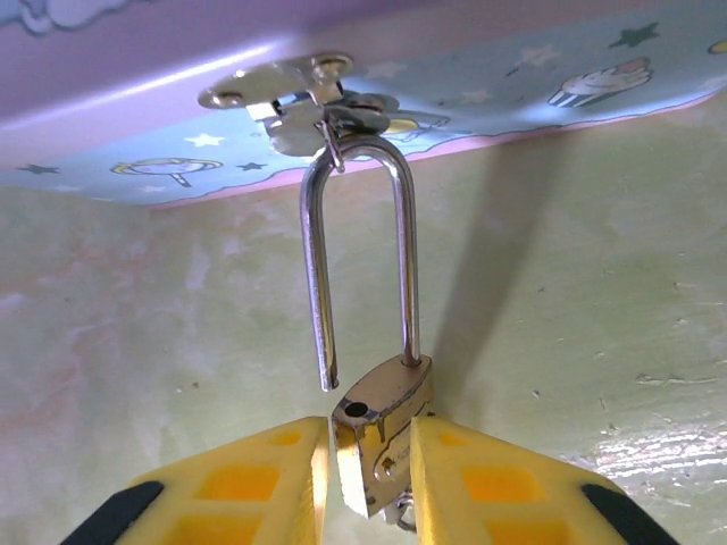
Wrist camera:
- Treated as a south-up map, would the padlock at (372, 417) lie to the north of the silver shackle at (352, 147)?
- yes
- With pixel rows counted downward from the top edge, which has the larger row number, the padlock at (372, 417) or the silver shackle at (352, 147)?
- the padlock
